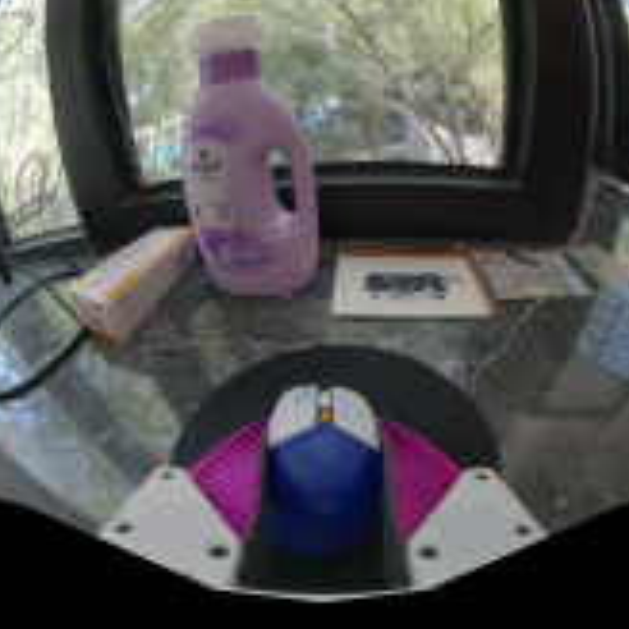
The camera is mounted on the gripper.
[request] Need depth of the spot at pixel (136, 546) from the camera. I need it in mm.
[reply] 57 mm or so.
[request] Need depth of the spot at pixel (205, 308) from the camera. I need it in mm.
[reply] 336 mm or so.
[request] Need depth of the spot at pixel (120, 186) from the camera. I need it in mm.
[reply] 400 mm or so.
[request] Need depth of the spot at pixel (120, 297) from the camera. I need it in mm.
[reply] 288 mm or so.
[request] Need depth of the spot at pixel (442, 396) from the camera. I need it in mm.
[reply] 228 mm or so.
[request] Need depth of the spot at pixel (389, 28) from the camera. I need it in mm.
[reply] 284 mm or so.
